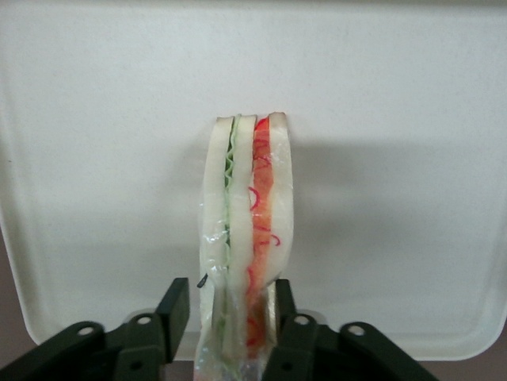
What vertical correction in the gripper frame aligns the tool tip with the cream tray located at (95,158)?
6.9 cm up

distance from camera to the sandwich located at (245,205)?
15.7 cm

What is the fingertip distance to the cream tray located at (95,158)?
13.4 cm

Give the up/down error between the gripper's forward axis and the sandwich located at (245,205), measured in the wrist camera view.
4.7 cm up

